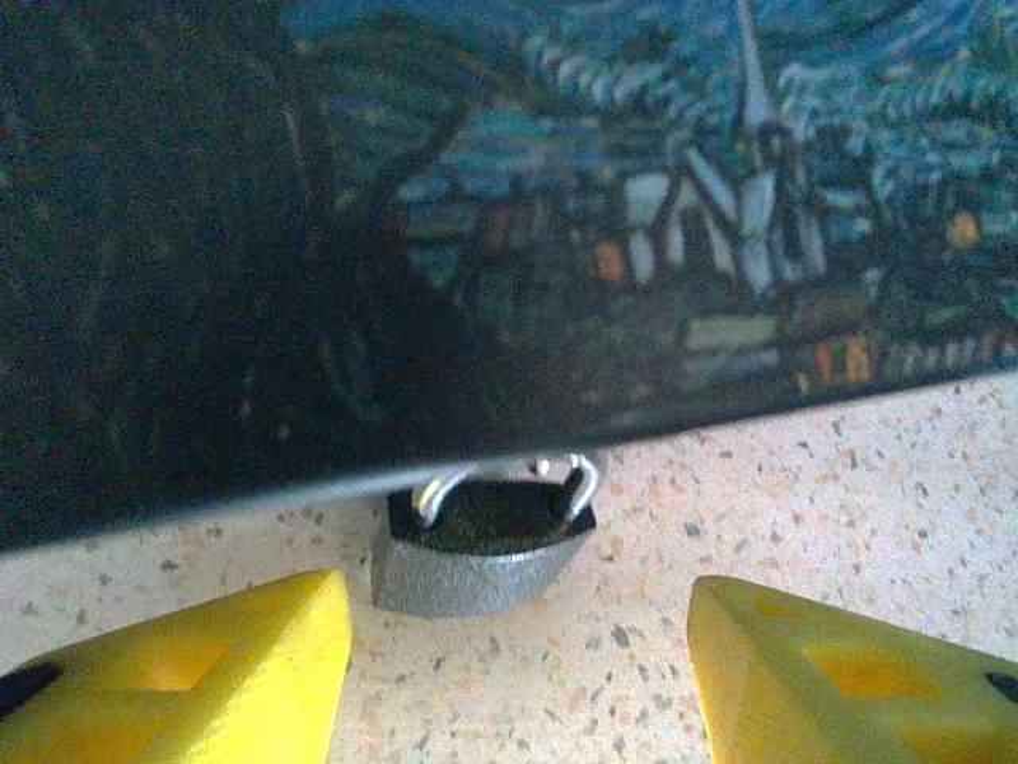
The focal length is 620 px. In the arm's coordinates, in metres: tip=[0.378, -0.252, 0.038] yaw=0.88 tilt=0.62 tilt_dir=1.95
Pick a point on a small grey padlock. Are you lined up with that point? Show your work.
Small grey padlock: at (482, 556)
Where the gripper would land if lowered straight down: (510, 602)
Gap right in the picture: about -0.007 m
Gap up in the picture: about 0.010 m
Picture right, in the arm's axes = (cos(yaw), sin(yaw)) = (cos(0.88), sin(0.88)) = (0.637, 0.771)
Picture up, in the arm's axes = (-sin(yaw), cos(yaw)) = (-0.771, 0.637)
Move = gap right * picture right + gap up * picture up = -0.007 * (0.637, 0.771) + 0.010 * (-0.771, 0.637) = (-0.012, 0.001) m
Goal = tip + move = (0.378, -0.252) + (-0.012, 0.001) = (0.366, -0.251) m
Distance to move = sqrt((-0.012)^2 + 0.001^2) = 0.012 m
Lined up (within 0.02 m)? 0.012 < 0.02, so yes
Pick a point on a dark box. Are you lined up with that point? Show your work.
Dark box: at (476, 239)
Where the gripper would land if lowered straight down: (510, 602)
Gap right in the picture: about -0.020 m
Gap up in the picture: about 0.040 m
Picture right, in the arm's axes = (cos(yaw), sin(yaw)) = (cos(0.88), sin(0.88)) = (0.637, 0.771)
Picture up, in the arm's axes = (-sin(yaw), cos(yaw)) = (-0.771, 0.637)
Move = gap right * picture right + gap up * picture up = -0.020 * (0.637, 0.771) + 0.040 * (-0.771, 0.637) = (-0.044, 0.010) m
Goal = tip + move = (0.378, -0.252) + (-0.044, 0.010) = (0.334, -0.242) m
Distance to move = sqrt((-0.044)^2 + 0.010^2) = 0.045 m
Lined up (within 0.02 m)? 0.045 >= 0.02, so no
